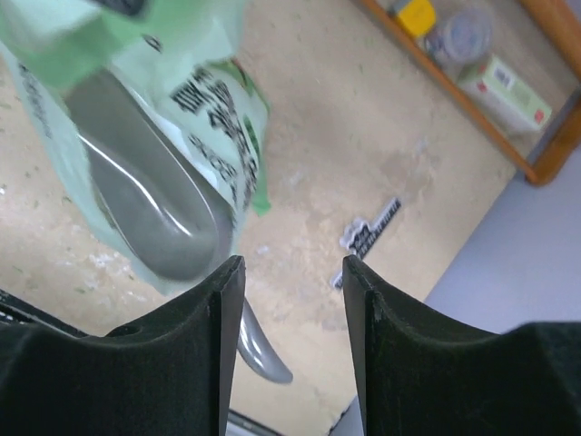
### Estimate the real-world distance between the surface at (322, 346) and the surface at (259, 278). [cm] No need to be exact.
approximately 14 centimeters

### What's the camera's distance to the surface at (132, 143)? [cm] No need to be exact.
approximately 20 centimeters

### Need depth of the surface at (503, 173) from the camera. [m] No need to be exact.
approximately 0.53 meters

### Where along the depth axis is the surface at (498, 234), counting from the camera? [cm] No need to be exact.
approximately 53 centimeters

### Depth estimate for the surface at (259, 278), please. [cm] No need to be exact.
approximately 47 centimeters

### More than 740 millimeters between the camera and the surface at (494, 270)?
no

